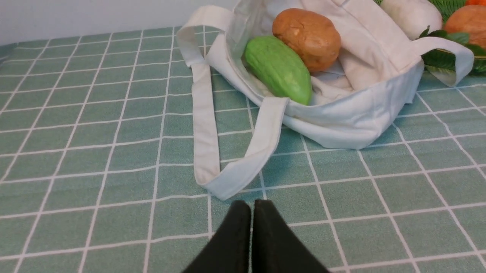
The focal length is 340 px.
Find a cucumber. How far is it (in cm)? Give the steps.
Location: (277, 66)
Edge pixels: (265, 85), (297, 54)
Size in pixels = √((297 - 265)² + (85 - 54)²) = 45 px
Physical size ≈ 4.5 cm
Depth = focal length · physical size / size in pixels = 340 · 4.5 / 45 = 34.0 cm
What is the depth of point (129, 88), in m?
0.41
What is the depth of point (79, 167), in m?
0.32
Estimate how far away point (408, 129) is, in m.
0.34
